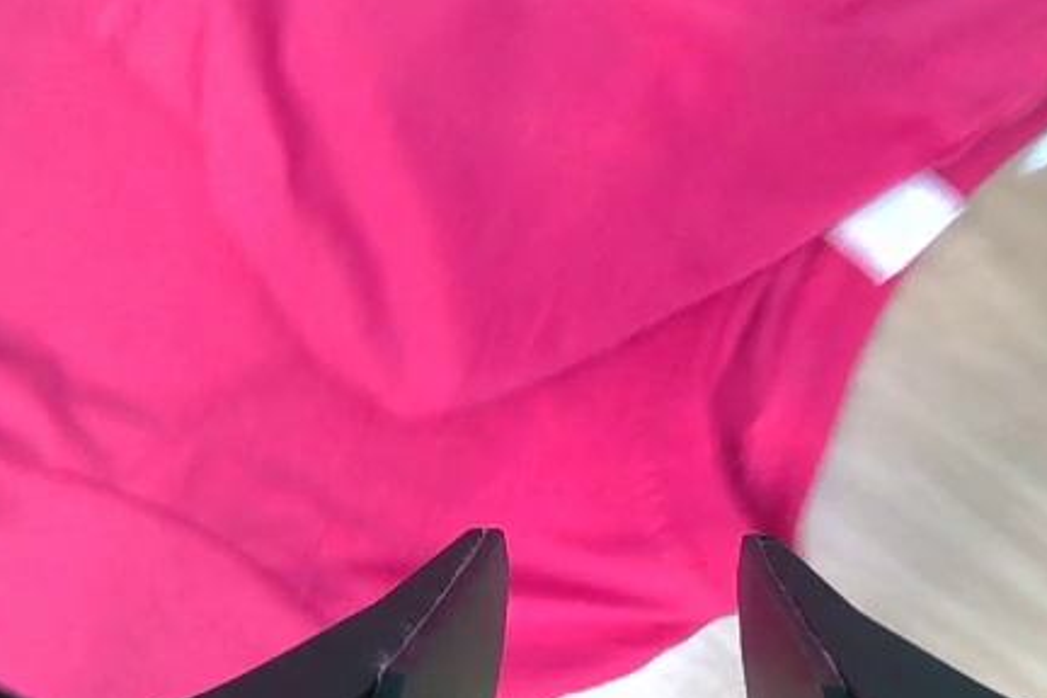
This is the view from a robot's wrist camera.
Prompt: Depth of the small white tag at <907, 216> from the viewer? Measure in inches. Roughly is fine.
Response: approximately 10in

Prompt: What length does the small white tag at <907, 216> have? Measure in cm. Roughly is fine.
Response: approximately 3cm

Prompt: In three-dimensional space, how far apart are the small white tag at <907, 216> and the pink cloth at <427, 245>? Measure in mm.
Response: approximately 134mm

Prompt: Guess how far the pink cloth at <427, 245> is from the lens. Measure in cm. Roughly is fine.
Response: approximately 26cm

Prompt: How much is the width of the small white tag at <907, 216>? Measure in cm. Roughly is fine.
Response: approximately 2cm

